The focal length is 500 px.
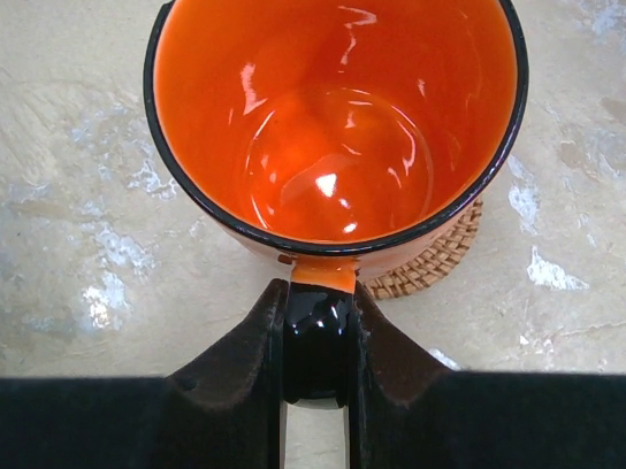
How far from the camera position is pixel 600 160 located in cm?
24.8

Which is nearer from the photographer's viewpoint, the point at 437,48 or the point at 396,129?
the point at 437,48

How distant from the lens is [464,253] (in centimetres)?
23.7

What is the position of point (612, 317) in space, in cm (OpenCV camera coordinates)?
(14.1, 3.9, 23.1)

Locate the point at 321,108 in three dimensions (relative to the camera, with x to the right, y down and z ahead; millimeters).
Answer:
(3, -43, 170)

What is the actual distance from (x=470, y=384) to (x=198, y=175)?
0.340 ft

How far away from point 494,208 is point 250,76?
0.14m

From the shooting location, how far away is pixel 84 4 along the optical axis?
0.27m

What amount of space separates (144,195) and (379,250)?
0.543 ft

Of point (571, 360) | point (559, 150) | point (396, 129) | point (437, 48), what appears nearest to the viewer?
point (437, 48)

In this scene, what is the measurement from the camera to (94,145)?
0.819 ft

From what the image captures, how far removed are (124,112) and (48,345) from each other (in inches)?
4.65

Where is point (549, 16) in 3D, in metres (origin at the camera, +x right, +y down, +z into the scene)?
(0.127, -0.118, 0.266)

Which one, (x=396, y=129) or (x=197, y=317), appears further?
(x=197, y=317)

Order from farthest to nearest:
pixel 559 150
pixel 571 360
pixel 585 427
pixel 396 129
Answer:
pixel 559 150
pixel 571 360
pixel 396 129
pixel 585 427

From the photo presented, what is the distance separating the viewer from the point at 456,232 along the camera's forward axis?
23.7cm

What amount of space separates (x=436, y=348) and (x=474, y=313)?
0.03 m

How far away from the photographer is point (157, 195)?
244mm

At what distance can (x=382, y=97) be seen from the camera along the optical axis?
165mm

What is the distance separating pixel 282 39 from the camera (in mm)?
151

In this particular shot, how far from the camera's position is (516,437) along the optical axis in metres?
0.03

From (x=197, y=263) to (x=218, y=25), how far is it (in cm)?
12.7
